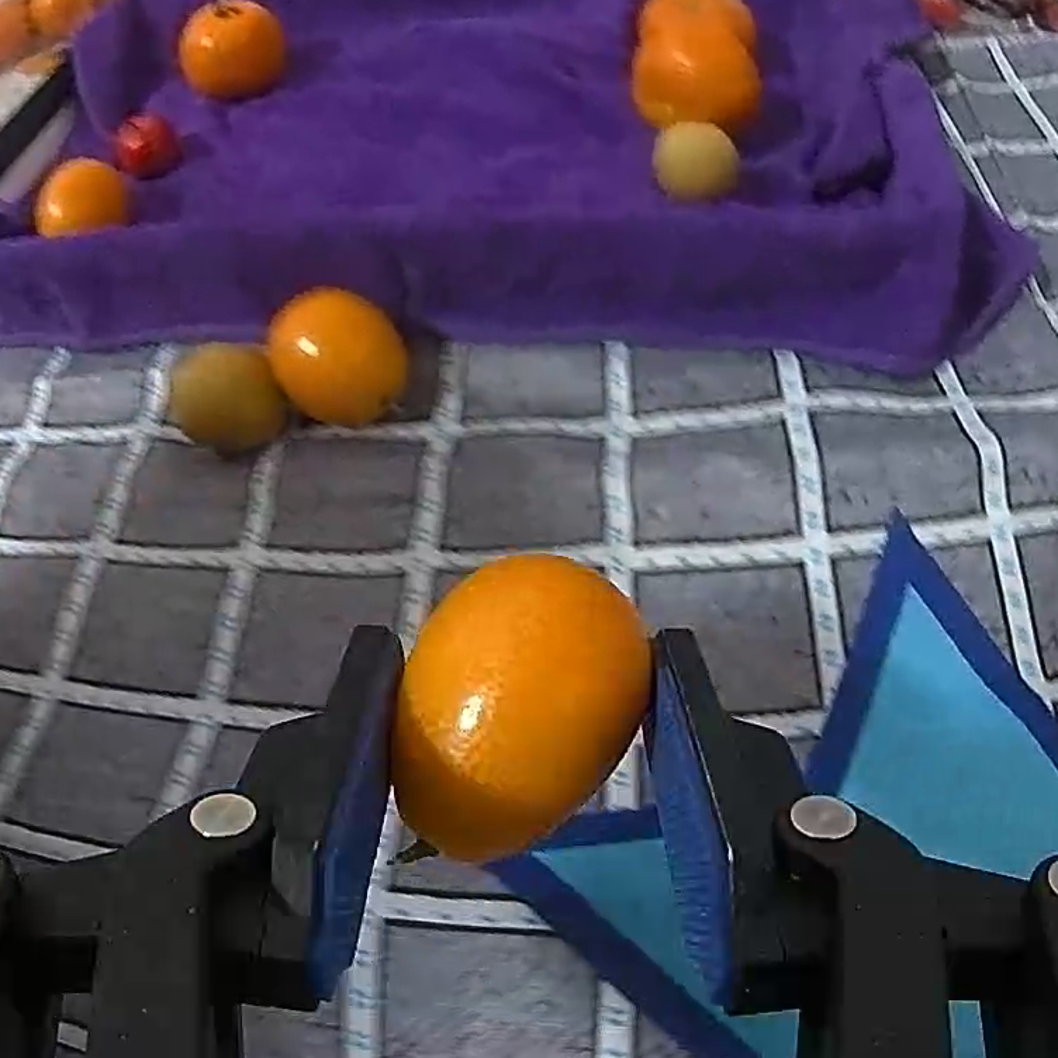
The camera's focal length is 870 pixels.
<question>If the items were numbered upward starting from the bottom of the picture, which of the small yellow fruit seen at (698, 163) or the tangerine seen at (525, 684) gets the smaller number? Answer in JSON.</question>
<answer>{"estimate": "the tangerine"}</answer>
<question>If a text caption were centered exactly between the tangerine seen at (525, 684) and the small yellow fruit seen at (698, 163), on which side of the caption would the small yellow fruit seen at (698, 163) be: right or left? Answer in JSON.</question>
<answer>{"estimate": "right"}</answer>
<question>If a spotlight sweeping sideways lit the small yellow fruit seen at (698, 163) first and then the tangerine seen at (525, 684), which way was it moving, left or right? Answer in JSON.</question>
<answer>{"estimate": "left"}</answer>
